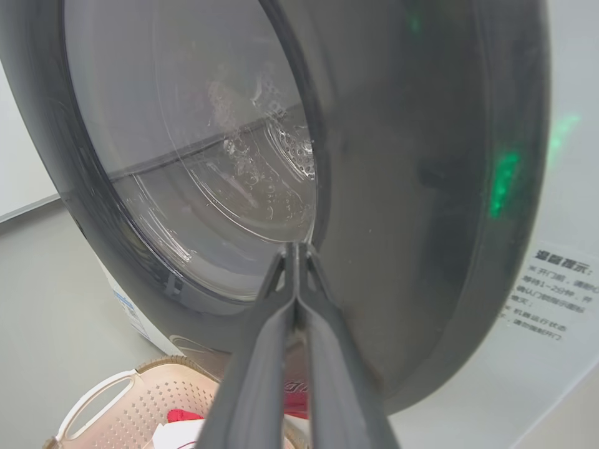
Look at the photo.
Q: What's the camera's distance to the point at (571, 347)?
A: It's roughly 4.9 inches from the lens.
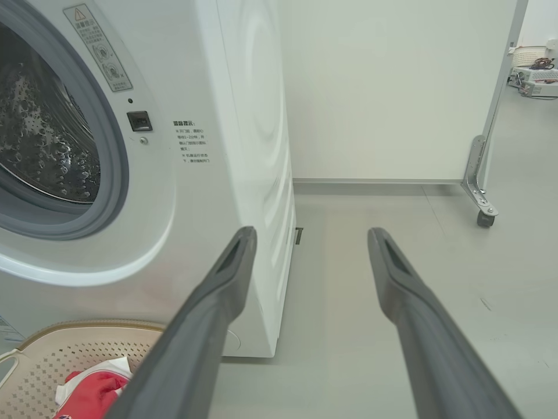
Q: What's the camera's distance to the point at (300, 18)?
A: It's roughly 27.2 inches from the lens.
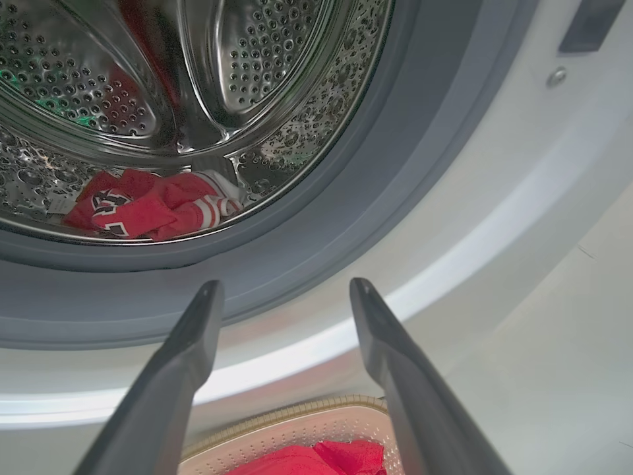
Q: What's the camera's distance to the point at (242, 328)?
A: It's roughly 8.9 inches from the lens.
